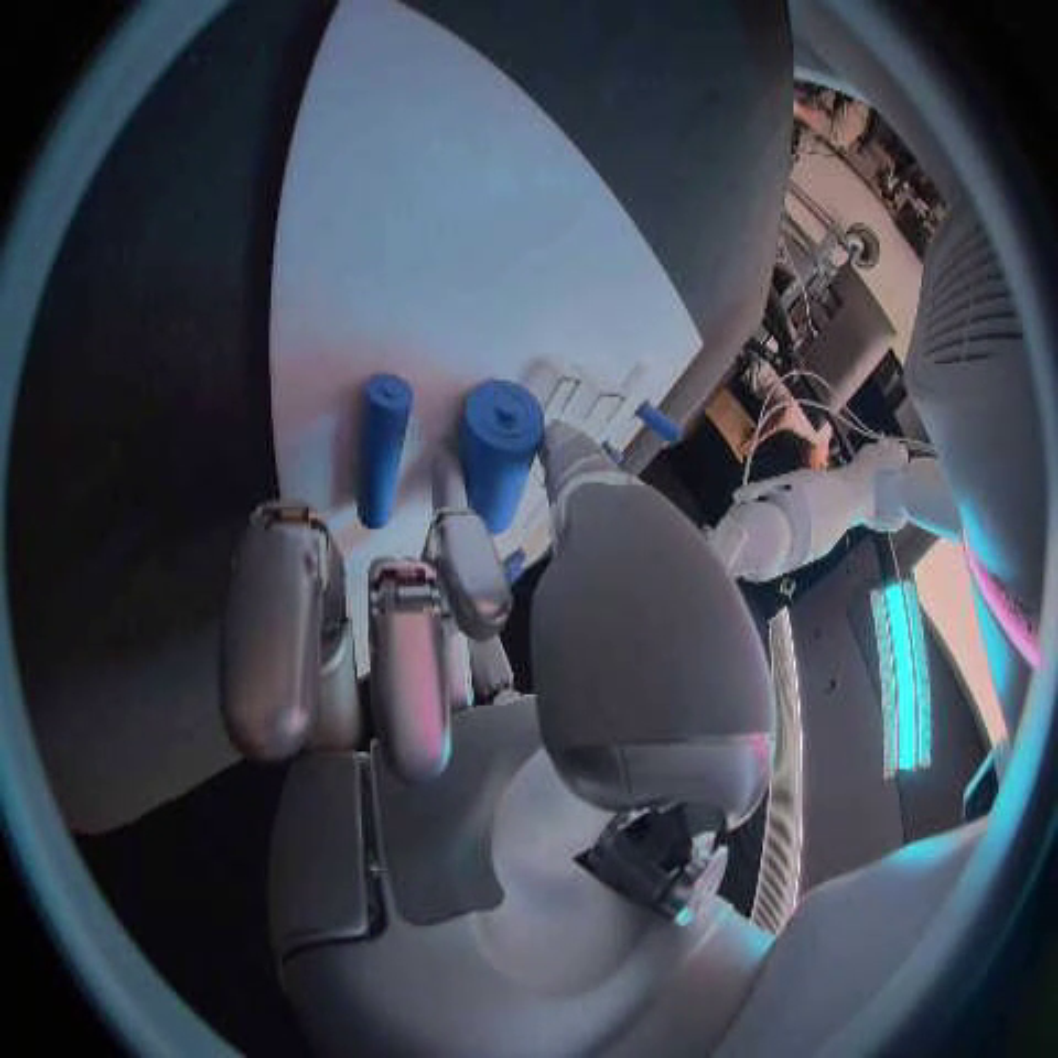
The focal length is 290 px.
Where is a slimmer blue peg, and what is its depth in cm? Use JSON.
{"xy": [382, 448], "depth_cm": 8.2}
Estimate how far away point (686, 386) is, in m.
0.370
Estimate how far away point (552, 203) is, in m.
0.071
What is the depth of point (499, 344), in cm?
10.3
